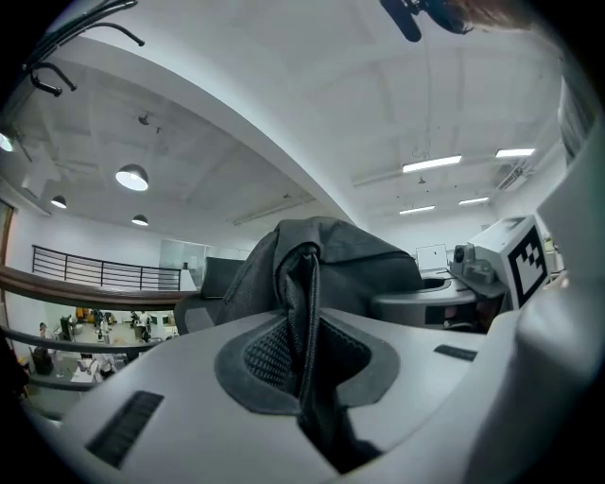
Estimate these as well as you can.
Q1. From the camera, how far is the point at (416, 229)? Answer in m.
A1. 4.701 m

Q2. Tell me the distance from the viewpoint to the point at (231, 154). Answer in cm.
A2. 264.1 cm

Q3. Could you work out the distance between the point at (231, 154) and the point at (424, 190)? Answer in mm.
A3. 5617 mm

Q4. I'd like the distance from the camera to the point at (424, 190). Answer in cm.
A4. 364.1 cm

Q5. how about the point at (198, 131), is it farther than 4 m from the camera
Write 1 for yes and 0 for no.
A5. 0

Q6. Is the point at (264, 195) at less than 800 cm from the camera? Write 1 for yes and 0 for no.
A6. 1

